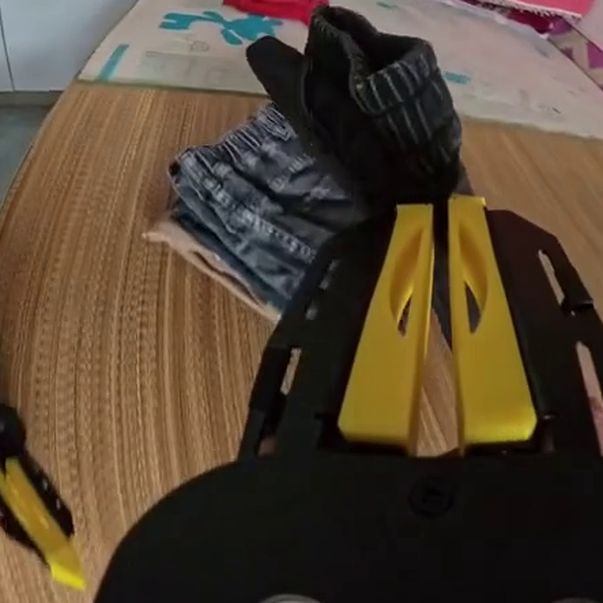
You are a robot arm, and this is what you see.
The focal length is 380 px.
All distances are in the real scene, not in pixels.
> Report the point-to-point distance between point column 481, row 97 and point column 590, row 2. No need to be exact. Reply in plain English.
The segment joining point column 481, row 97 and point column 590, row 2 has a length of 1.5m.
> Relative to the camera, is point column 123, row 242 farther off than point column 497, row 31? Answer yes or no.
No.
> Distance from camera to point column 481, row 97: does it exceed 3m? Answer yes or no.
No.
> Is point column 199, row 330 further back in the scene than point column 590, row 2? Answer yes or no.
No.
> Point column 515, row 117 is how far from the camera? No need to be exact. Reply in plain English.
The z-distance from the camera to point column 515, row 117 is 1.2m.
